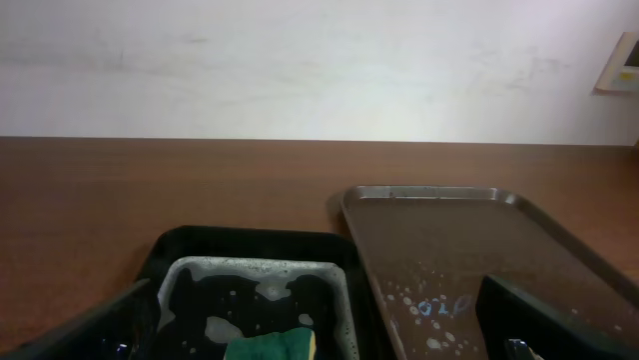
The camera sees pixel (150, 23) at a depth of 50.0 centimeters.
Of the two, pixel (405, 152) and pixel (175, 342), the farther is pixel (405, 152).
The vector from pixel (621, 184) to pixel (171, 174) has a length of 83.2 centimeters.
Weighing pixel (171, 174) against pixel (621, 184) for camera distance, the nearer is pixel (171, 174).
